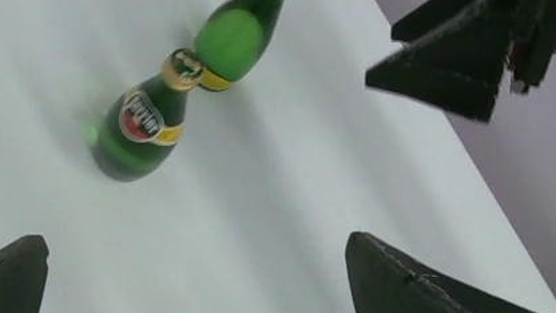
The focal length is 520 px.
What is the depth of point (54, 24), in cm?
54.3
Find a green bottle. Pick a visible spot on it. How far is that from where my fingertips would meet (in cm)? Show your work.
Where the fingertips would meet: pixel (194, 244), depth ≈ 14.9 cm
Green bottle: pixel (233, 38), depth ≈ 50.5 cm
Ahead = object depth - fingertip depth = 50.5 - 14.9 = 35.6 cm
Right of the fingertips ≈ 3.3 cm
Down from the fingertips ≈ -15.7 cm
Distance = √(ahead² + right² + down²) = √(35.6² + 3.3² + (-15.7)²) = 39.0 cm
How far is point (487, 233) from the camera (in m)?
0.678
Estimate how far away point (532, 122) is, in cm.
68.6
